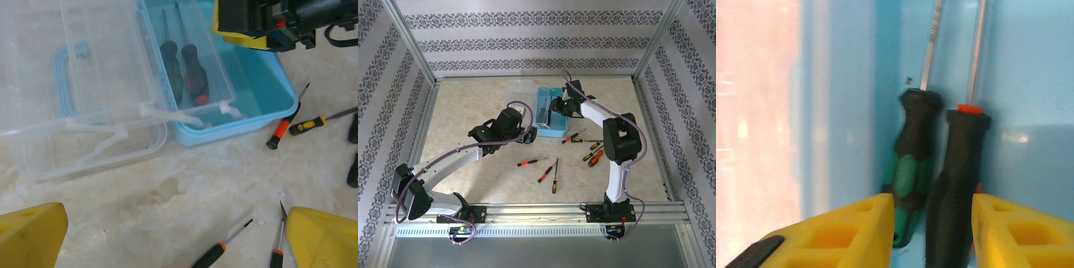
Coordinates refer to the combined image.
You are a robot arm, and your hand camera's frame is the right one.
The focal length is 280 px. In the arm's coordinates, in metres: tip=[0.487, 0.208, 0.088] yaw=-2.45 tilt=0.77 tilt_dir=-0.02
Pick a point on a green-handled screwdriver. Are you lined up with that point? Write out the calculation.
Green-handled screwdriver: at (910, 163)
Spot straight below the gripper: (1008, 170)
Offset right in the picture ≈ -0.048 m
Offset up in the picture ≈ 0.002 m
Picture right, in the arm's axes = (cos(yaw), sin(yaw)) = (cos(-2.45), sin(-2.45)) = (-0.770, -0.638)
Picture up, in the arm's axes = (-sin(yaw), cos(yaw)) = (0.638, -0.770)
Move = offset right × picture right + offset up × picture up = -0.048 × (-0.770, -0.638) + 0.002 × (0.638, -0.770) = (0.038, 0.029) m
Target = tip + move = (0.487, 0.208) + (0.038, 0.029) = (0.525, 0.237) m
Distance to move = √(0.038² + 0.029²) = 0.048 m
Lined up (within 0.02 m)? 0.048 ≥ 0.02, so no
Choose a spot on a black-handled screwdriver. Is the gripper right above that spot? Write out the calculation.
Black-handled screwdriver: at (955, 171)
Spot straight below the gripper: (1008, 170)
Offset right in the picture ≈ -0.016 m
Offset up in the picture ≈ 0.003 m
Picture right, in the arm's axes = (cos(yaw), sin(yaw)) = (cos(-2.45), sin(-2.45)) = (-0.770, -0.638)
Picture up, in the arm's axes = (-sin(yaw), cos(yaw)) = (0.638, -0.770)
Move = offset right × picture right + offset up × picture up = -0.016 × (-0.770, -0.638) + 0.003 × (0.638, -0.770) = (0.014, 0.008) m
Target = tip + move = (0.487, 0.208) + (0.014, 0.008) = (0.501, 0.216) m
Distance to move = √(0.014² + 0.008²) = 0.016 m
Lined up (within 0.02 m)? 0.016 < 0.02, so yes
